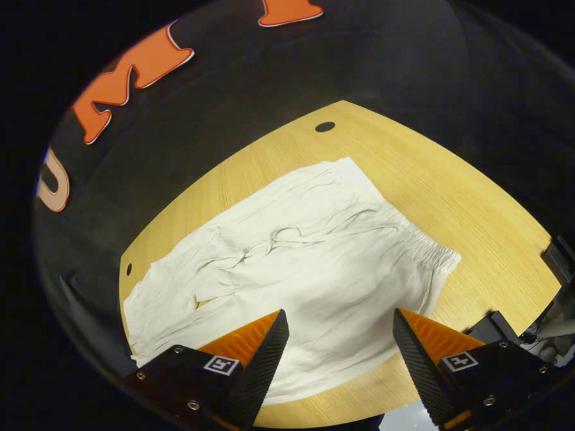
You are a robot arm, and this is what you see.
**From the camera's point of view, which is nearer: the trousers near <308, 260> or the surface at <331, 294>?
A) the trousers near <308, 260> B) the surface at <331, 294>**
B)

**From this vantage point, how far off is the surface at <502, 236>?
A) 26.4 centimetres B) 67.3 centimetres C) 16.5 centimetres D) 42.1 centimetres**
C)

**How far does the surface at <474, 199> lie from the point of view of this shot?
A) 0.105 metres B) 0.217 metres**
B)

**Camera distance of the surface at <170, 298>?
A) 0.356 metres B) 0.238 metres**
A)

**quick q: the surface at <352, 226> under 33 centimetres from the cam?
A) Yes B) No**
A)

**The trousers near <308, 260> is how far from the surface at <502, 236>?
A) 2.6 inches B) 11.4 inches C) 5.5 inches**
B)

